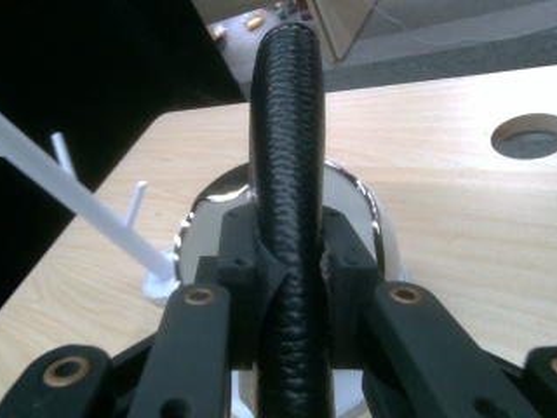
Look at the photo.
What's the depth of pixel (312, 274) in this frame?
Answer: It's roughly 86 mm from the lens.
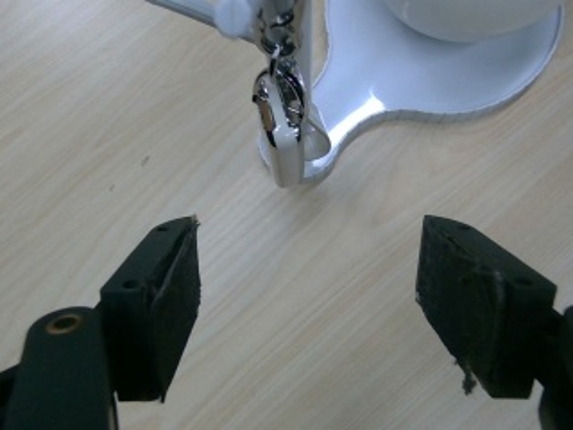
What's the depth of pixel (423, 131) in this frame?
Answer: It's roughly 286 mm from the lens.
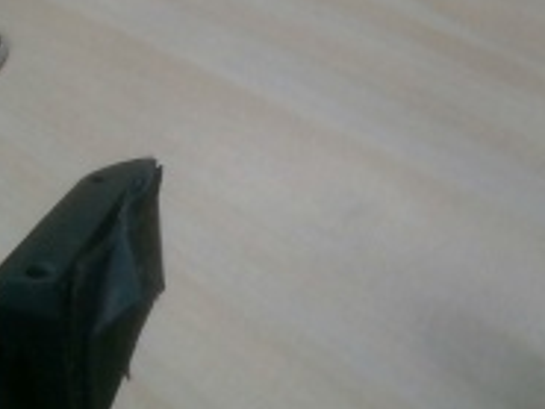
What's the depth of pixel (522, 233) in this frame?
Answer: It's roughly 151 mm from the lens.
